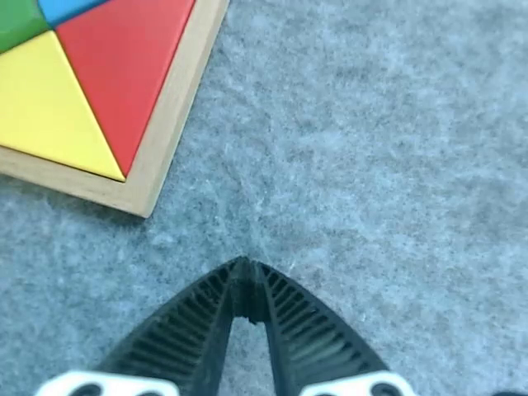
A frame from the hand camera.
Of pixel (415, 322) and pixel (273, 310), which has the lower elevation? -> pixel (415, 322)
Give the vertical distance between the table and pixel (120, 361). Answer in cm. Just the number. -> 5.2
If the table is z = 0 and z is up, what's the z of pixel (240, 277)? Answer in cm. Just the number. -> 2.2
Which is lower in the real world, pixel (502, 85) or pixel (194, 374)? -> pixel (502, 85)
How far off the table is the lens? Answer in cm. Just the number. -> 13.7
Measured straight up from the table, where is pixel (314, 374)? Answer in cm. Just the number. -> 5.2
